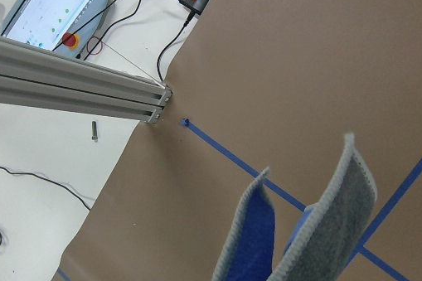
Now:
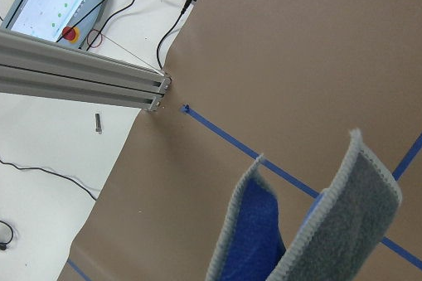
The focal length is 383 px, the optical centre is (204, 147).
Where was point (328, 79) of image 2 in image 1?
[330, 100]
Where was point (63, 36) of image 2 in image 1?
[63, 42]
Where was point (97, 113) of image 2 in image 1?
[94, 120]
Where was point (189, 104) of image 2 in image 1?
[189, 118]
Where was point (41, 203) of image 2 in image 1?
[32, 209]
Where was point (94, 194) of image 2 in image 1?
[87, 202]
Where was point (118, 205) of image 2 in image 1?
[112, 216]
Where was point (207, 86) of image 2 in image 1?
[208, 101]
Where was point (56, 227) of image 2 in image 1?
[47, 234]
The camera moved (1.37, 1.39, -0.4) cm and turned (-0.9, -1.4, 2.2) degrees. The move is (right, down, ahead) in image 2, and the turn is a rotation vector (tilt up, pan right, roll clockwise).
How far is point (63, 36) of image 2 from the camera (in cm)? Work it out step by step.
In image 1: (63, 42)
Lens distortion: small
Corrected for the turn = (63, 42) rotated by (0.9, 1.4, -2.2) degrees = (69, 42)
Parallax in x = 69 - 63 = 6 px, too small to triangulate
Depth ≈ 85.3 cm
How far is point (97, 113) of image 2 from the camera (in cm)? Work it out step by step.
In image 1: (94, 120)
Lens distortion: small
Corrected for the turn = (94, 120) rotated by (0.9, 1.4, -2.2) degrees = (103, 118)
Parallax in x = 103 - 97 = 6 px, too small to triangulate
Depth ≈ 86.8 cm
